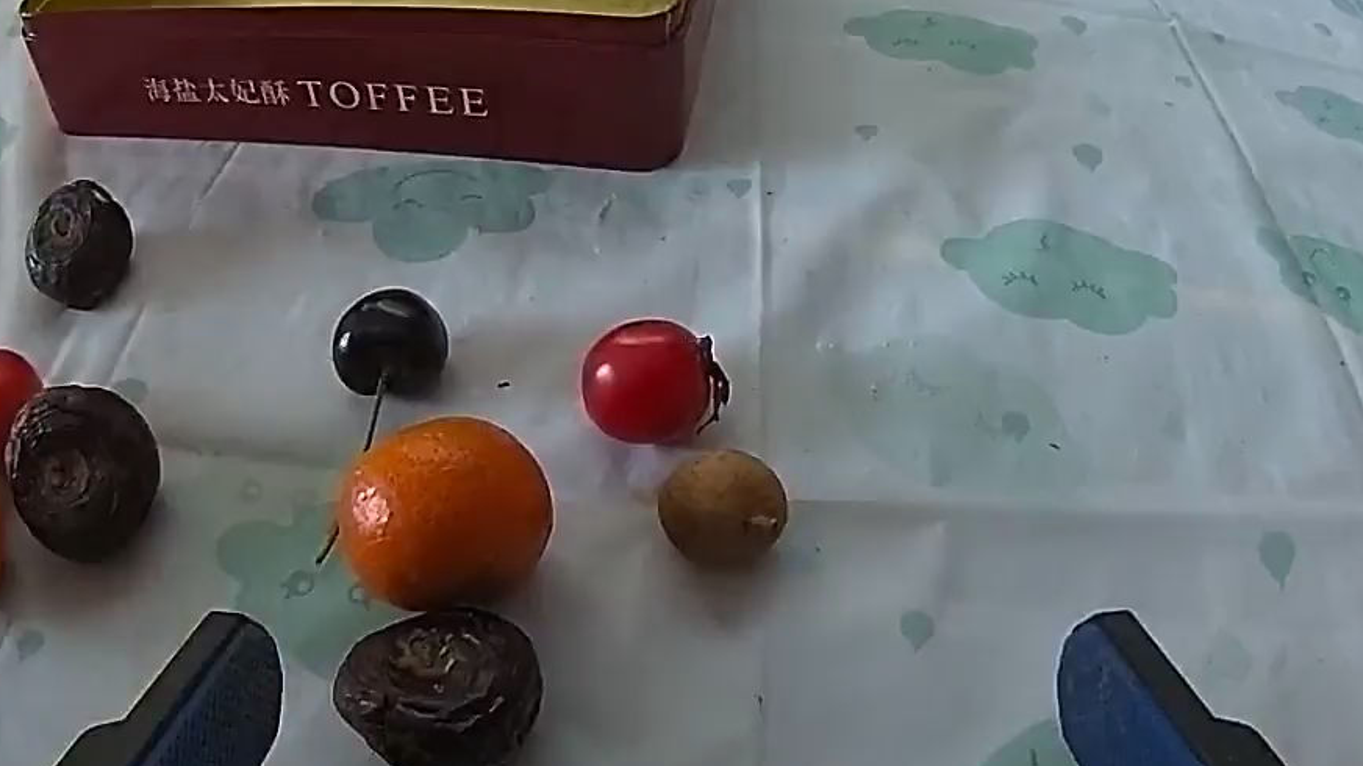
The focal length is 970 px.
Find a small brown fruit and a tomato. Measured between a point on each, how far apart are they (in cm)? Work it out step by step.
Small brown fruit: pixel (724, 510), depth ≈ 18.9 cm
Tomato: pixel (655, 382), depth ≈ 20.6 cm
Difference across the image ≈ 2.8 cm
Depth difference = 20.6 - 18.9 = 1.7 cm
Total distance = sqrt(difference across the image^2 + depth difference^2) = sqrt(2.8^2 + 1.7^2) = 3.3 cm
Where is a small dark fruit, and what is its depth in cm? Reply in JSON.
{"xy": [82, 454], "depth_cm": 18.6}
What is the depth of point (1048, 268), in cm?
26.1
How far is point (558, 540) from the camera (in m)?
0.203
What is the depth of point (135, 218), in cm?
26.7
